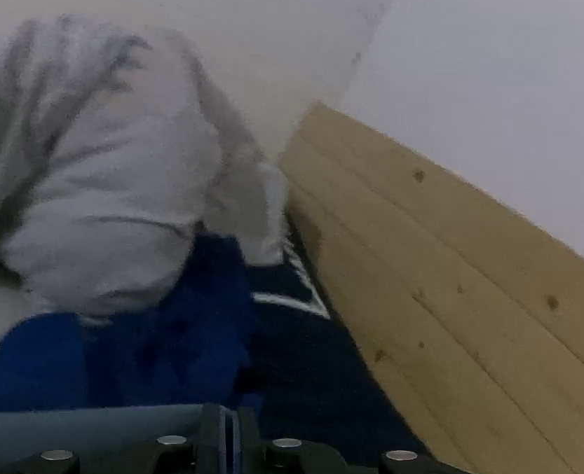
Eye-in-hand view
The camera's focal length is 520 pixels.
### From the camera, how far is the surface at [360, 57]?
Looks like 116.4 cm.

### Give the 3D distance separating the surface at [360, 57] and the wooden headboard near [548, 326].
Somewhere around 82.5 cm.

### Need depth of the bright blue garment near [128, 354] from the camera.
Roughly 53.7 cm.

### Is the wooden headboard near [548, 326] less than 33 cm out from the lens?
no

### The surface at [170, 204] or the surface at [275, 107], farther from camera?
The surface at [275, 107] is deeper.

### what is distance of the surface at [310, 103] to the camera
116.3 cm.

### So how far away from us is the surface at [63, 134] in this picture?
Roughly 55.5 cm from the viewpoint.

